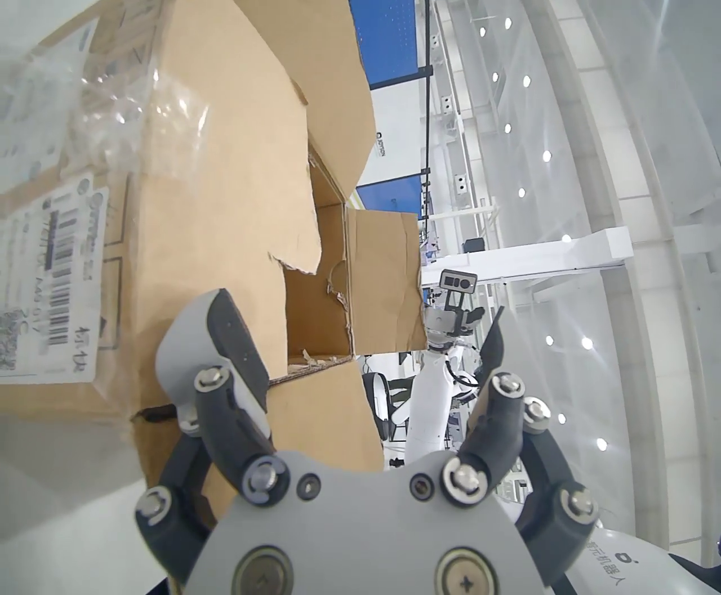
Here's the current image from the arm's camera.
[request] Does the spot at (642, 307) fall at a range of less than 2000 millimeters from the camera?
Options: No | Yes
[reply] No
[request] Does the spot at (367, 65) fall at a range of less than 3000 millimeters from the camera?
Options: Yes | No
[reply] Yes
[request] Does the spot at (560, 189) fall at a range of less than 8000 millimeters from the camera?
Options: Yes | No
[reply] Yes
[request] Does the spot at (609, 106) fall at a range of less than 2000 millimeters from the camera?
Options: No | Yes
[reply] No
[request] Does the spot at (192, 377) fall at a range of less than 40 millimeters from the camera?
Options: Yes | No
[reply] No
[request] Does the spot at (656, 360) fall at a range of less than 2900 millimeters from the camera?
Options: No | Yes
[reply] No
